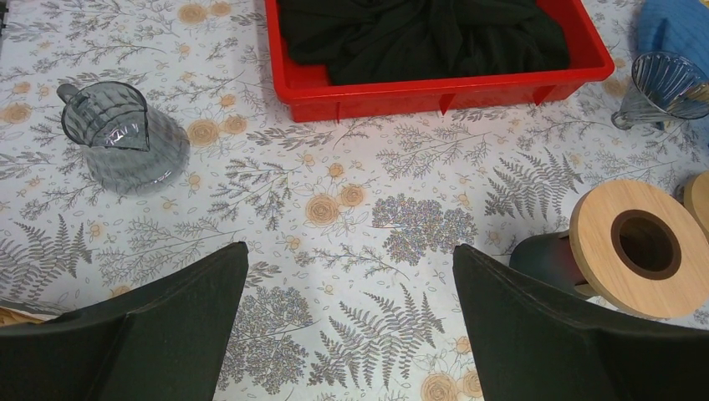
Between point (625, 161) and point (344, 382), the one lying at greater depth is point (625, 161).
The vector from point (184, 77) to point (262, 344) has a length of 36 cm.
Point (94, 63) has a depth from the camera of 47 cm.
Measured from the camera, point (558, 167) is 49 cm away.
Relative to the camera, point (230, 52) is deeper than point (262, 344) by 13 cm.
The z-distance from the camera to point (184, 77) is 48 cm.
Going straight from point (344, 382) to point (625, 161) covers 49 cm.
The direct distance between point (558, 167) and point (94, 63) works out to 64 cm.
